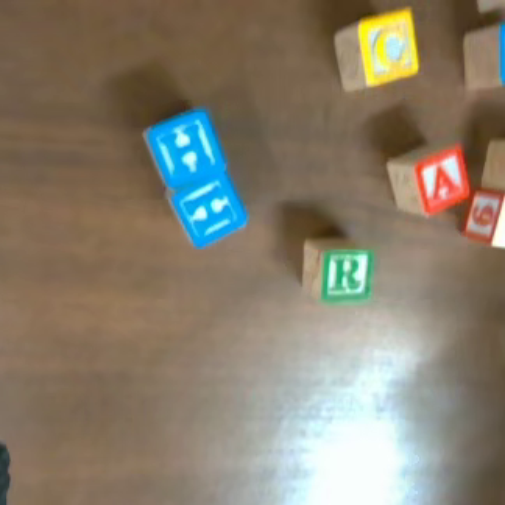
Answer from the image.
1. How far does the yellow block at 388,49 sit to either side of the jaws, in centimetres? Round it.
right: 7 cm
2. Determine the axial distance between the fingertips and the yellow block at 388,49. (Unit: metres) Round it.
~0.22 m
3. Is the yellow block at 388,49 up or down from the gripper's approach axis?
up
